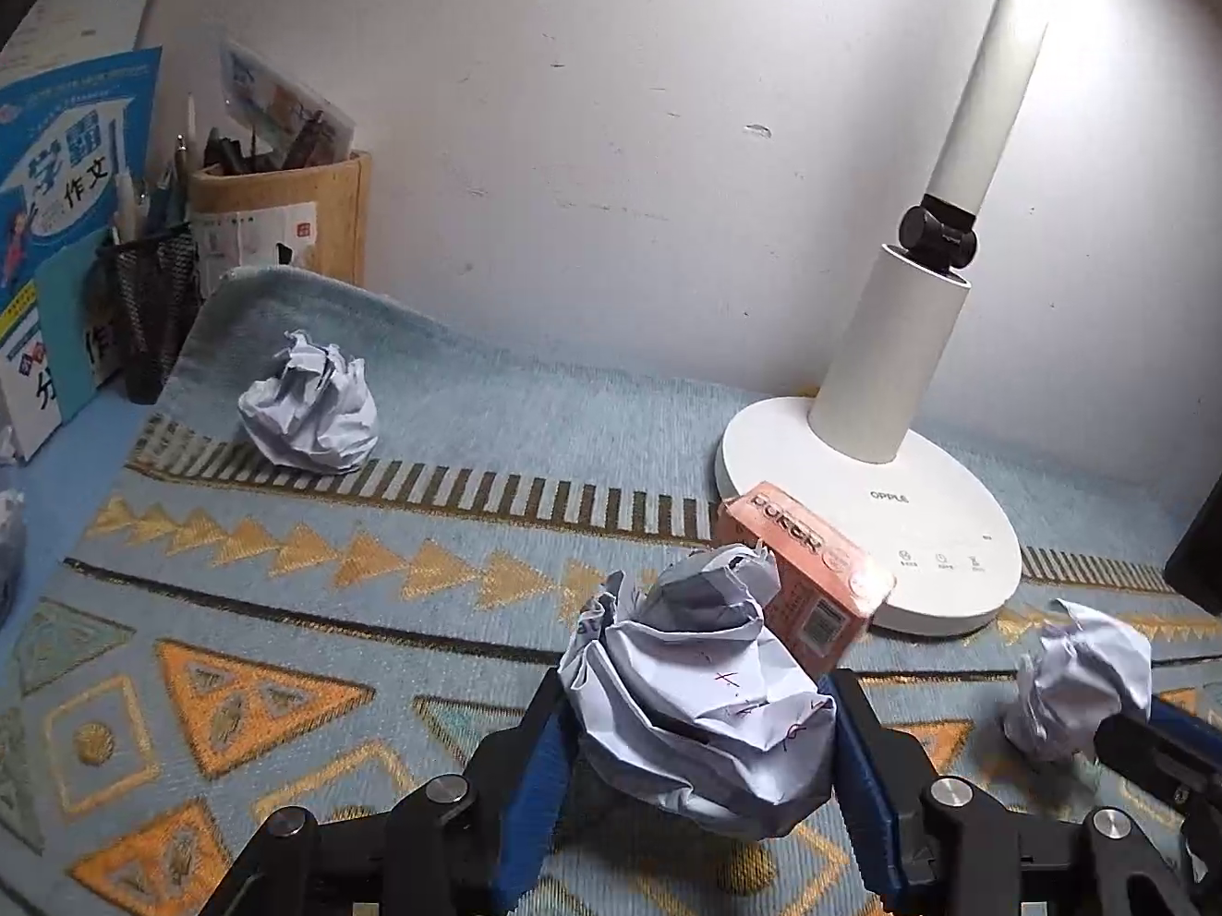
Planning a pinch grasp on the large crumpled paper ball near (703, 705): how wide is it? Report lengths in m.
Roughly 0.05 m
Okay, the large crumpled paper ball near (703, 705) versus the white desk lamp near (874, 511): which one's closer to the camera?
The large crumpled paper ball
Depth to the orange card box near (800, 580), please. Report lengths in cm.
Roughly 16 cm
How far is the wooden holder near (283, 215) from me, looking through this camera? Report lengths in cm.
Roughly 16 cm
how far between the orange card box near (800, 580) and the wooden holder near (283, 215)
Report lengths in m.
Roughly 0.24 m
